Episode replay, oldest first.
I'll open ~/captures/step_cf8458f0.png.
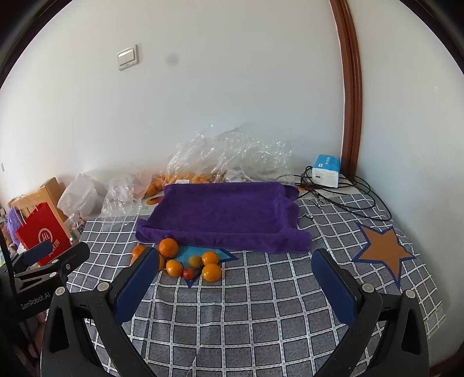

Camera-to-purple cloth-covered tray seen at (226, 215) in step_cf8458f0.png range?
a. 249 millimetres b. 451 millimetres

b

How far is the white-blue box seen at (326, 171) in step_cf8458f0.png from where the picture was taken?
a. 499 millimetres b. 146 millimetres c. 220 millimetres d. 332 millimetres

a

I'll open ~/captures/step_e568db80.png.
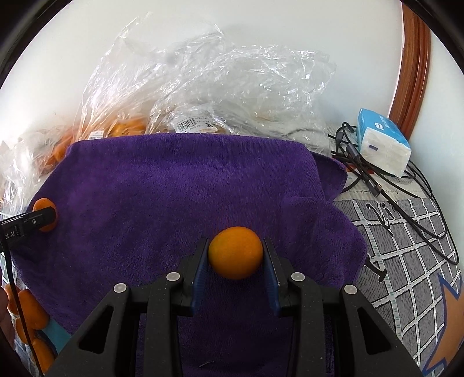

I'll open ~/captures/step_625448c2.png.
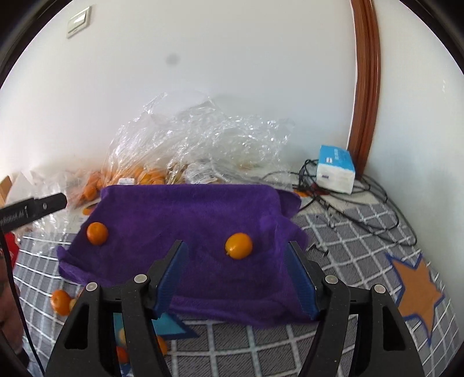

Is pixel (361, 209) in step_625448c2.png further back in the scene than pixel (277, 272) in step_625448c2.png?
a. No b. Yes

b

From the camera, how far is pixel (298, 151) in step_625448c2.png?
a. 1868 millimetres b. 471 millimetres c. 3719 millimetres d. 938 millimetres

b

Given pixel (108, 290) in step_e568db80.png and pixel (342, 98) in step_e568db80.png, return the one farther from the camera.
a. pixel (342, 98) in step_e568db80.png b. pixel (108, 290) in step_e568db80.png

a

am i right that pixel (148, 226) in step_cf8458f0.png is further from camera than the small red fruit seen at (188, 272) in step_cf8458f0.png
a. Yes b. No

a

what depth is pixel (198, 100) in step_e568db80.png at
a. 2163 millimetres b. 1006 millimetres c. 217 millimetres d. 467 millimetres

c

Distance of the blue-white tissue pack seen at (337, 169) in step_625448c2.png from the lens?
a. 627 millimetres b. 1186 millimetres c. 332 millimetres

c

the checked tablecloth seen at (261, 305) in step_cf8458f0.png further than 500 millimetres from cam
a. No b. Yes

a

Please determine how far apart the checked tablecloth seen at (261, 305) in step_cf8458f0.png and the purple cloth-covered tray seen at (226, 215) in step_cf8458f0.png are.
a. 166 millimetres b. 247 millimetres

b

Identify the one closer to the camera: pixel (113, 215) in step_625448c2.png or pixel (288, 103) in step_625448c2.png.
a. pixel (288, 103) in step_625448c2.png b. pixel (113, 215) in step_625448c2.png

b

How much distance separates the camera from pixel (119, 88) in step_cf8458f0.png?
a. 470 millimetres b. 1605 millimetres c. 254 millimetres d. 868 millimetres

a

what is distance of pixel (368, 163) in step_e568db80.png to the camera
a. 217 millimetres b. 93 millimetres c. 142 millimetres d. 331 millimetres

a

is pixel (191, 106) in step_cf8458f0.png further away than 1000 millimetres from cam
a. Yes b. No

b

